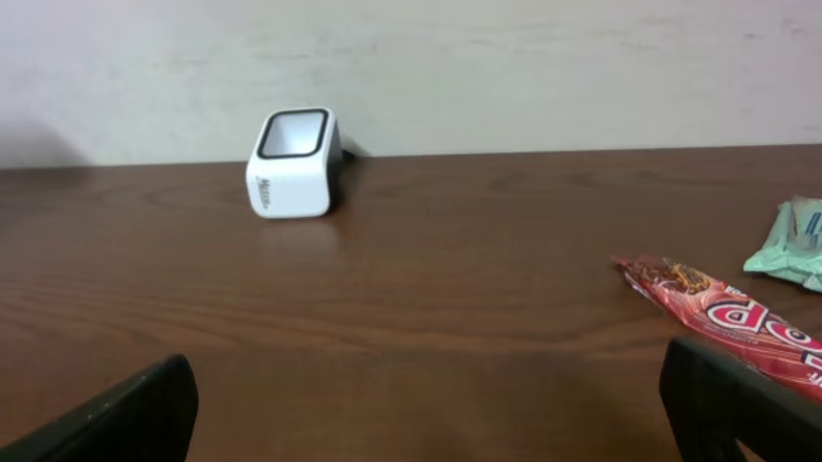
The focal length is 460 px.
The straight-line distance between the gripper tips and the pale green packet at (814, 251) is 37.4 cm.
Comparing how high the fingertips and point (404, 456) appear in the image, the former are higher.
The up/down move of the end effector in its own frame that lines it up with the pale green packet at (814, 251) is 8.8 cm down.
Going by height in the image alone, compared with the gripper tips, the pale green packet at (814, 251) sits higher.
